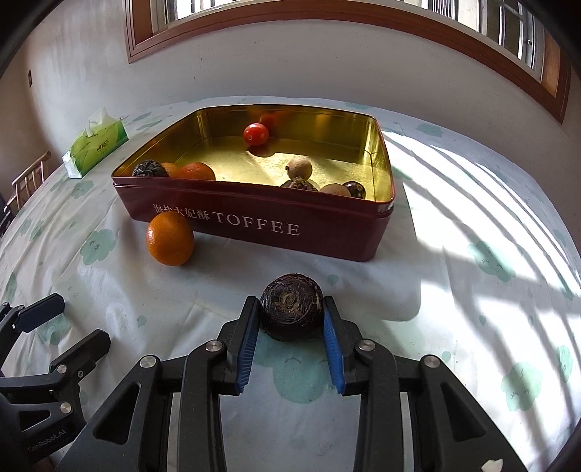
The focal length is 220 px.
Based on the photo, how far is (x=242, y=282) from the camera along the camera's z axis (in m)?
0.140

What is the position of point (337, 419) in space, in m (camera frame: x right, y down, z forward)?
(0.025, 0.088, 0.086)

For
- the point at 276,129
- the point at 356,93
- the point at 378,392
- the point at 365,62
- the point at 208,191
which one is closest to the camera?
the point at 378,392

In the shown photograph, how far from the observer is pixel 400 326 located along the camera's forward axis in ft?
0.385

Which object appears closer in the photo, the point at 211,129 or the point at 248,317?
the point at 248,317

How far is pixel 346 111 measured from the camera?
222mm

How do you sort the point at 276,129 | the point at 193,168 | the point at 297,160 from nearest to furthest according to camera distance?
the point at 193,168 < the point at 297,160 < the point at 276,129

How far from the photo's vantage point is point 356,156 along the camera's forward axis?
24.3 centimetres

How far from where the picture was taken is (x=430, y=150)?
0.277 meters

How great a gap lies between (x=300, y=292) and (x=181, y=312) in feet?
0.255

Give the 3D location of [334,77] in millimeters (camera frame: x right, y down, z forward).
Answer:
(119, -440, 454)

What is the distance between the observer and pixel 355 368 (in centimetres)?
6.6

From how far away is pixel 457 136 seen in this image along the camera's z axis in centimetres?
33.2

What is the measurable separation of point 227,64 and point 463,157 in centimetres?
65.6

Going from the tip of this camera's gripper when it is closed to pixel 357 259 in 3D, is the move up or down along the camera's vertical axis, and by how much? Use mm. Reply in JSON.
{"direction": "up", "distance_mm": 27}

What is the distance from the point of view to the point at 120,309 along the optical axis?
0.122 meters

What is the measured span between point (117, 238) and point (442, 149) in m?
0.469

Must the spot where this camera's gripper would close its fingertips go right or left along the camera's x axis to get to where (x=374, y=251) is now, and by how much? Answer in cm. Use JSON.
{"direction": "right", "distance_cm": 5.7}

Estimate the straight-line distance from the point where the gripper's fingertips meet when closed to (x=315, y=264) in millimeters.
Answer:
35

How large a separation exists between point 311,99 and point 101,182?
17.03 inches

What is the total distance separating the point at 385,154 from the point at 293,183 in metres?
0.077

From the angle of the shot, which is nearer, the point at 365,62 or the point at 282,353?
the point at 282,353

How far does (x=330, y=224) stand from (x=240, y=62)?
0.647m

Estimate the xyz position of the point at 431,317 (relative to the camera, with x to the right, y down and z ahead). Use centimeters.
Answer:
(9.3, 4.7, 11.9)

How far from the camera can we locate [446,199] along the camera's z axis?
19.7cm

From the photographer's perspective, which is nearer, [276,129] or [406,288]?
[406,288]

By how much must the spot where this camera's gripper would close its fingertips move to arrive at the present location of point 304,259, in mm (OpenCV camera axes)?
(9, -27, 22)
